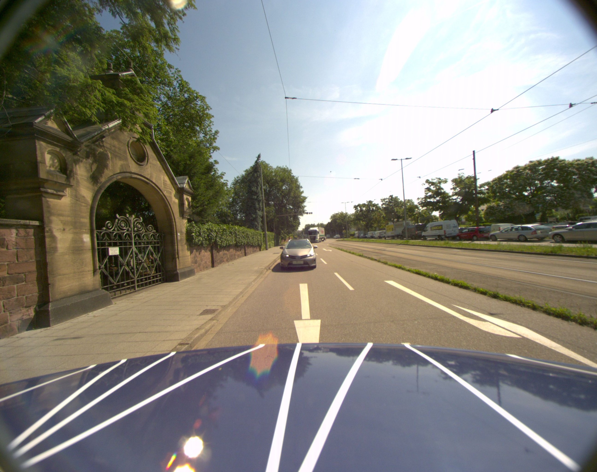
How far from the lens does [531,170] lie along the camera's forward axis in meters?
39.9

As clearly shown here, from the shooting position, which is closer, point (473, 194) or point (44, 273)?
point (44, 273)

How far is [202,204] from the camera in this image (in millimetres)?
9591

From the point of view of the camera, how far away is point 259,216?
31.6 m

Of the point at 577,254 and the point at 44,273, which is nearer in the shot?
the point at 44,273

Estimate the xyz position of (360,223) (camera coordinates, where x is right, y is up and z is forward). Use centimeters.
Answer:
(2075, 513, 7163)

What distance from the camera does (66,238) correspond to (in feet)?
14.9

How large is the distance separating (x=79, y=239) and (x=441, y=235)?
1348 inches

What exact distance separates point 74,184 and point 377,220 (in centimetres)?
6042

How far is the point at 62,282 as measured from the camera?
417 centimetres

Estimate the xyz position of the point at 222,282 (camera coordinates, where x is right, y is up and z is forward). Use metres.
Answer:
(-3.00, -1.70, 8.11)

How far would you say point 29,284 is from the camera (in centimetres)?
366

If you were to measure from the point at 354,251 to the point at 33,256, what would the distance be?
62.1 ft

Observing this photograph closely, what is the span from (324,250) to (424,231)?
18148 millimetres

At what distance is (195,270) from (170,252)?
2.11 meters

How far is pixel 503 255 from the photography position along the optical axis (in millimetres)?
11217

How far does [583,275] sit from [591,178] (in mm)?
50555

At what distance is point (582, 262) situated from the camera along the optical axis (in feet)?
26.9

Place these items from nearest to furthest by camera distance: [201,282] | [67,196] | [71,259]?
1. [67,196]
2. [71,259]
3. [201,282]

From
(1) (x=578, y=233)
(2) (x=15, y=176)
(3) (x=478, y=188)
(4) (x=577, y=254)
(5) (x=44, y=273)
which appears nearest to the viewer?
(2) (x=15, y=176)

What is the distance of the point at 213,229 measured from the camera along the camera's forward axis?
1118cm

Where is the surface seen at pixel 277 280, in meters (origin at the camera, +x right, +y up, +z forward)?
(-0.87, -1.67, 8.35)

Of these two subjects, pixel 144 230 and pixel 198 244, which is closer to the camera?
pixel 144 230
